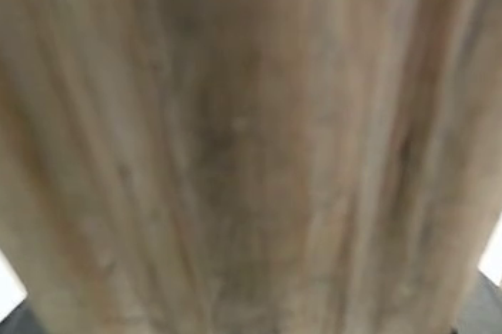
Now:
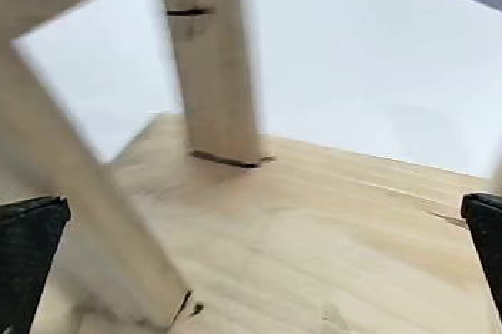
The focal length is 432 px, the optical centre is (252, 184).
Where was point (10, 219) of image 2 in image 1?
on the gripper
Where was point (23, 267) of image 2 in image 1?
on the gripper
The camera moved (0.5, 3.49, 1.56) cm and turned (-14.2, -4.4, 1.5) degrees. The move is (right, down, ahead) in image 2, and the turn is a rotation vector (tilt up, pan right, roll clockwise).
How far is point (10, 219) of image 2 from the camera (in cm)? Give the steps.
In image 1: it moves with the camera, so can't triangulate
Estimated depth ≈ 7.9 cm
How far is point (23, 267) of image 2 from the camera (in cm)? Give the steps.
In image 1: it moves with the camera, so can't triangulate
Estimated depth ≈ 8.2 cm
